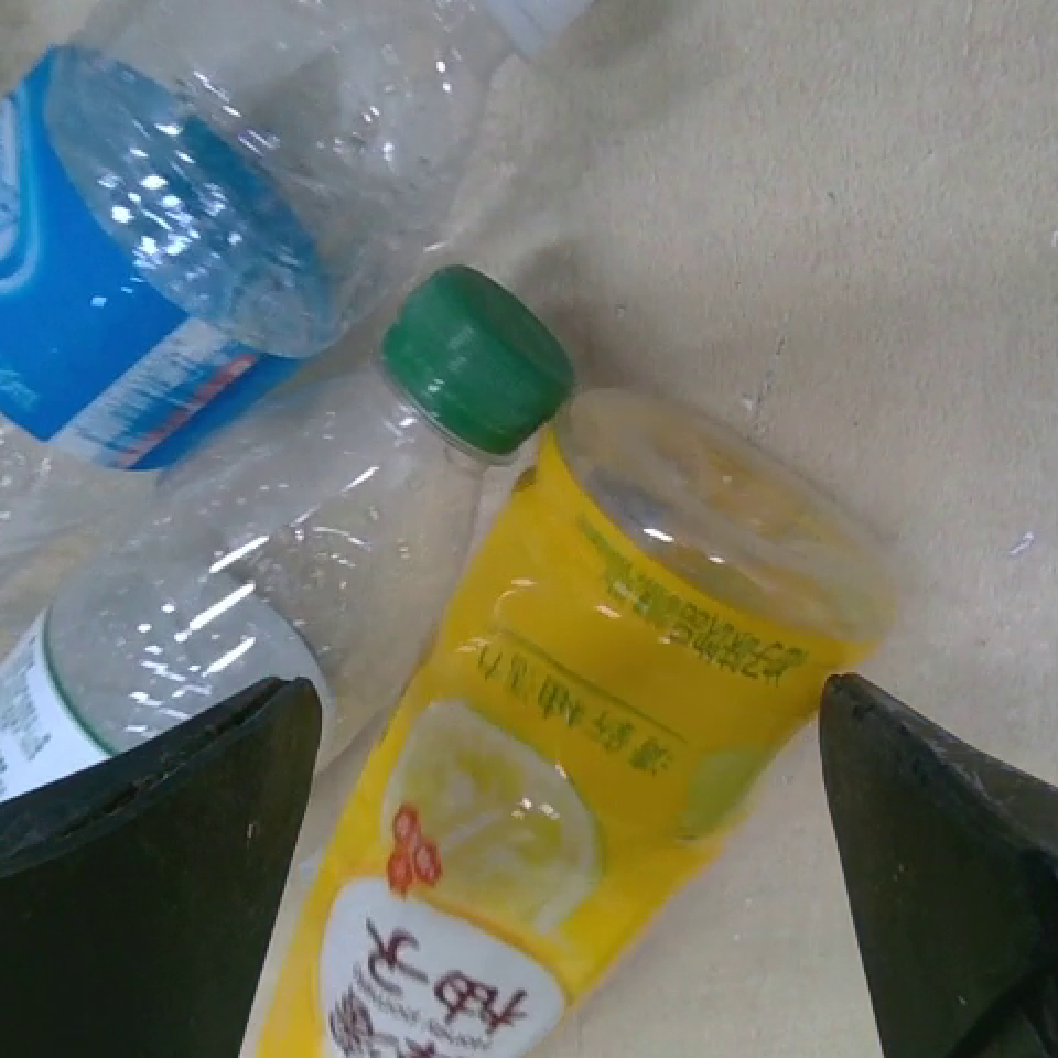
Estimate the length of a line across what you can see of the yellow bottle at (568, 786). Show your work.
Real size ≈ 5.8 cm
Endpoints: (406, 690), (702, 865)
Apparent size = √((702 − 406)² + (865 − 690)²) = 344 px
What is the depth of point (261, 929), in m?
0.124
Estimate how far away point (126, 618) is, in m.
0.174
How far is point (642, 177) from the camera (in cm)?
18.6
